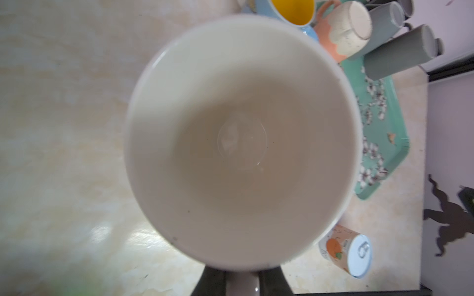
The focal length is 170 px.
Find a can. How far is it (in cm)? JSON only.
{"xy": [346, 254], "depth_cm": 30.1}
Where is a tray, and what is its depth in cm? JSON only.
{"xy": [400, 153], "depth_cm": 49.1}
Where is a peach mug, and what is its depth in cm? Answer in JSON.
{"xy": [343, 28], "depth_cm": 29.1}
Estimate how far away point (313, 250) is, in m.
0.341
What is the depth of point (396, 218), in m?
0.466
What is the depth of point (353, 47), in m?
0.308
